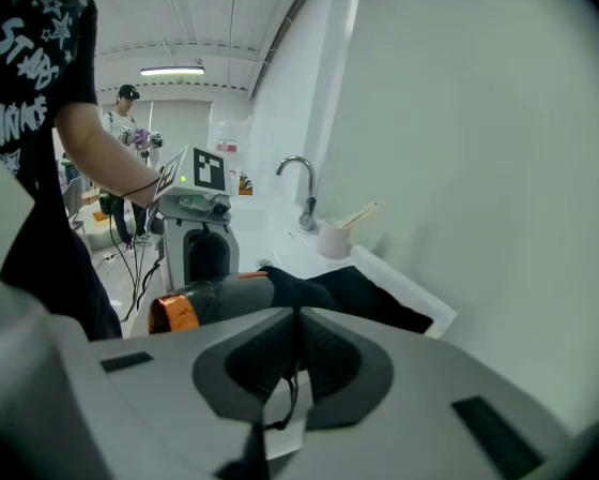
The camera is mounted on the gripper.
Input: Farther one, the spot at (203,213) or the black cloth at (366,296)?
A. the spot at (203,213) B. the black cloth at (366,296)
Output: B
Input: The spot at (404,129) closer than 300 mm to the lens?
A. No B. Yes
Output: A
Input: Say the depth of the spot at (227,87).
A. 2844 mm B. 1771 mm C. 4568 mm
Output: A
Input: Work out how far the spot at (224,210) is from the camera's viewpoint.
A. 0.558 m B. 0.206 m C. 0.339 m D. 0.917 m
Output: B
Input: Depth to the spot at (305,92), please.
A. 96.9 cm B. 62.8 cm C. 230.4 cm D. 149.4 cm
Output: B
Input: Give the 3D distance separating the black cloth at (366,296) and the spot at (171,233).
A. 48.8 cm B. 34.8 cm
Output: B
